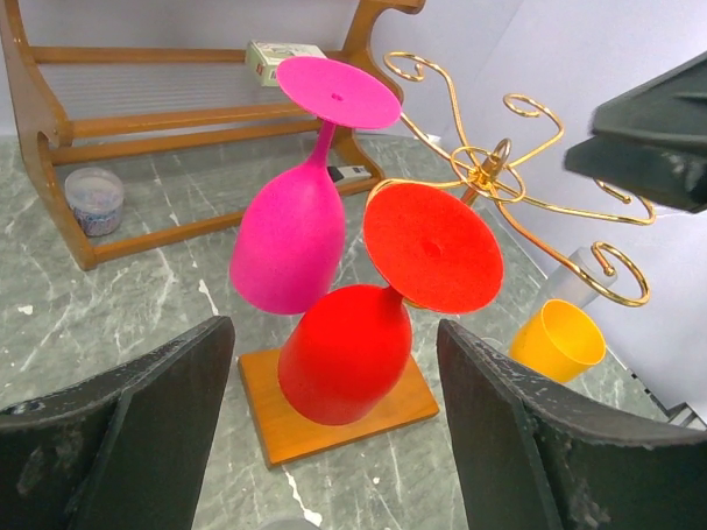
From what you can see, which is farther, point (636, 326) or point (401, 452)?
point (636, 326)

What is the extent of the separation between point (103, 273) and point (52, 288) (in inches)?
2.03

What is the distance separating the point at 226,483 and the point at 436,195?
34.0cm

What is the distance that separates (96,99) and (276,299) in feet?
1.34

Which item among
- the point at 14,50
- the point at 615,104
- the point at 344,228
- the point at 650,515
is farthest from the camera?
the point at 14,50

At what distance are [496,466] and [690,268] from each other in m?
0.79

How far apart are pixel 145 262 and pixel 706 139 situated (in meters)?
0.53

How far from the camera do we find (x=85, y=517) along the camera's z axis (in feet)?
0.23

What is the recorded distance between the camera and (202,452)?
120mm

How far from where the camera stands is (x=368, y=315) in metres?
0.27

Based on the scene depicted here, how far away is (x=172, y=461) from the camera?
10.1cm

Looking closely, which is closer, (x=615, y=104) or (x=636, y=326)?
(x=615, y=104)

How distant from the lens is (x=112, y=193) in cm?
52.5

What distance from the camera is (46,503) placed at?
0.200 ft

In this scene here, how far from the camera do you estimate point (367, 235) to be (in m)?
0.21

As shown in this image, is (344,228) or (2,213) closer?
(344,228)

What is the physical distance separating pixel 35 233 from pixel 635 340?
914mm

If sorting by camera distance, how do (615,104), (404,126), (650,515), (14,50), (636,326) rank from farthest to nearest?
(404,126) > (636,326) > (14,50) > (615,104) > (650,515)

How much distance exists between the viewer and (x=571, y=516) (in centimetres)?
6.8

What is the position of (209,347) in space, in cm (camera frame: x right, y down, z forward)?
(-3.9, 2.3, 12.4)

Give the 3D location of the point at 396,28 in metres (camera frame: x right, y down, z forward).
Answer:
(0.075, -0.409, 0.792)

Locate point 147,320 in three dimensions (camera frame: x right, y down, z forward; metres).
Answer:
(-0.226, 0.061, 0.495)

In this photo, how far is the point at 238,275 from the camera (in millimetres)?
337
